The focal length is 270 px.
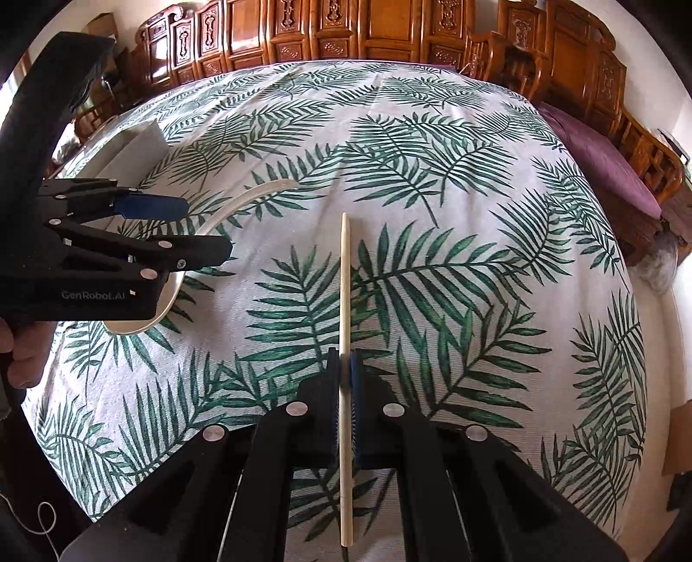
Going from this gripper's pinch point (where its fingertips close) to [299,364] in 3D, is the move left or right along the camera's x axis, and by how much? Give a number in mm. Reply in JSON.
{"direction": "left", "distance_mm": 24}

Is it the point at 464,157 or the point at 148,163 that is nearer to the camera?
the point at 464,157

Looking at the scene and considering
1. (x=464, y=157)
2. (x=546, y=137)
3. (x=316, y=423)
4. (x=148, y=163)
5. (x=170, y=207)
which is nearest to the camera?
(x=316, y=423)

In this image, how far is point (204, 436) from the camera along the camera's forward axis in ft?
0.21

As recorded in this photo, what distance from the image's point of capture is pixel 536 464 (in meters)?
0.09

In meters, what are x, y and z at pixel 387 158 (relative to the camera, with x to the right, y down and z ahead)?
(0.038, -0.119, 0.214)

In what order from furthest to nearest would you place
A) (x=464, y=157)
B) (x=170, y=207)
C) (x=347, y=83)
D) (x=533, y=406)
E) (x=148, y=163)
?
1. (x=347, y=83)
2. (x=148, y=163)
3. (x=464, y=157)
4. (x=170, y=207)
5. (x=533, y=406)

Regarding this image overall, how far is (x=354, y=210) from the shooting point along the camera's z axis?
181mm

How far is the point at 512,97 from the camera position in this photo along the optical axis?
34.6 centimetres

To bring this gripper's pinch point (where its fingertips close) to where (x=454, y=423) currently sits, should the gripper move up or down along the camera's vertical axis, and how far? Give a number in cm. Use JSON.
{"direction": "down", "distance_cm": 2.9}

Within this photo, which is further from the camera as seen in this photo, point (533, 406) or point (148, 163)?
point (148, 163)

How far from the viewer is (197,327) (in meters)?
0.14

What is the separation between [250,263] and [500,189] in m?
0.21

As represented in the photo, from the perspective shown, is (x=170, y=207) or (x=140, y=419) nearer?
(x=140, y=419)

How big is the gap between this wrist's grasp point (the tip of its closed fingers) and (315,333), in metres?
0.02

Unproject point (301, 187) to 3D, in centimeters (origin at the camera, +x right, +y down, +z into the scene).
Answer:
(-3.4, -8.3, 19.9)

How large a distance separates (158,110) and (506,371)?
2.627 ft

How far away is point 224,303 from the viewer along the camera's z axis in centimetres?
15.1

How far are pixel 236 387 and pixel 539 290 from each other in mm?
197

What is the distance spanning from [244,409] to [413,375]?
3.46 inches

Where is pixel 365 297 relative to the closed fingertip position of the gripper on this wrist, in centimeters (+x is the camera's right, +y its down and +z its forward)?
(1.1, -3.4, 1.9)

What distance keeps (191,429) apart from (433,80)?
0.58 m

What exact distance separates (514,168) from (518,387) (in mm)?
216

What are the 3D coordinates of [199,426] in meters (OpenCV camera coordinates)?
(-0.078, 0.072, 0.115)

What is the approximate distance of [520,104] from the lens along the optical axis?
326 mm

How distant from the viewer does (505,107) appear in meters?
0.30

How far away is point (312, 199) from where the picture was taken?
7.43 inches
